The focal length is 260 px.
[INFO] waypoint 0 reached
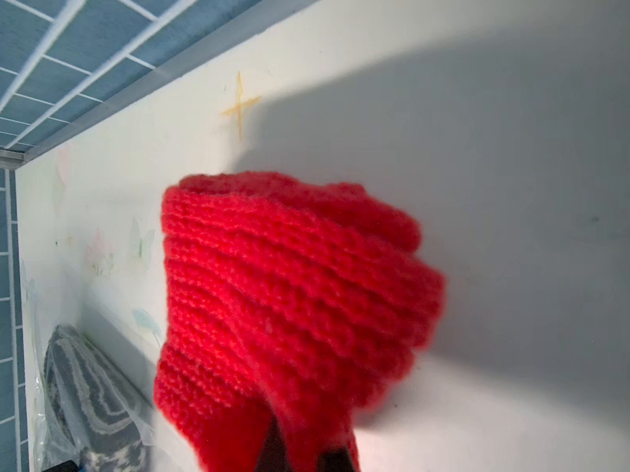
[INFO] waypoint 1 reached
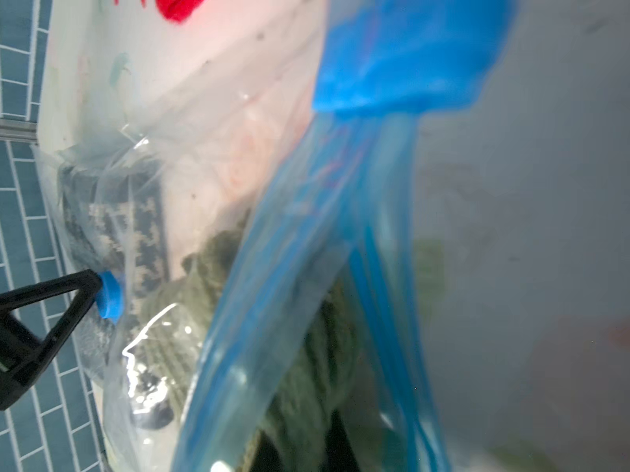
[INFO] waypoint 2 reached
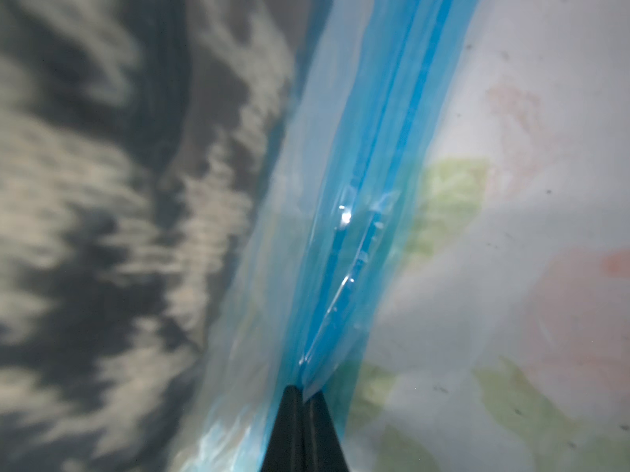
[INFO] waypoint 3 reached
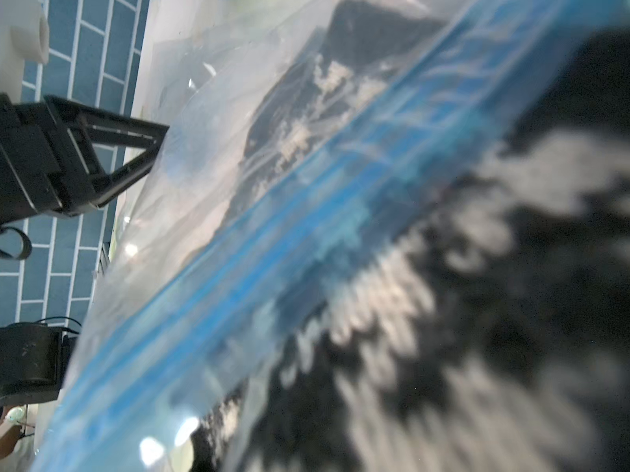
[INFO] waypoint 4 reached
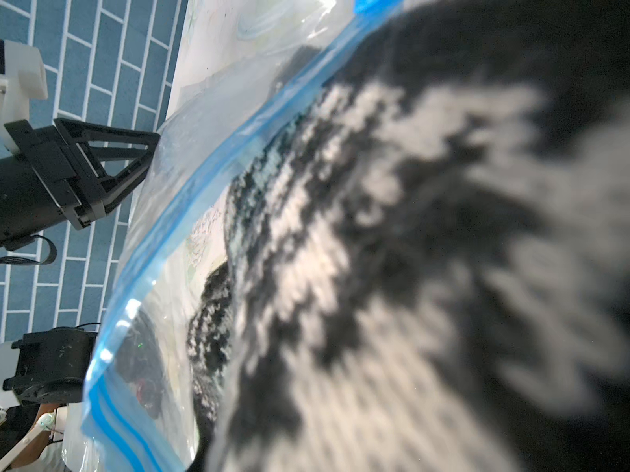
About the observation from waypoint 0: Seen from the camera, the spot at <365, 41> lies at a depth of 12.1 cm.
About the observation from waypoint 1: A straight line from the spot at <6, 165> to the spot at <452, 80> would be 84.6 cm long.
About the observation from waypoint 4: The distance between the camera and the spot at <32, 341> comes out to 30.6 cm.
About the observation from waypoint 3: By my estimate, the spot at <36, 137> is 13.9 cm from the camera.
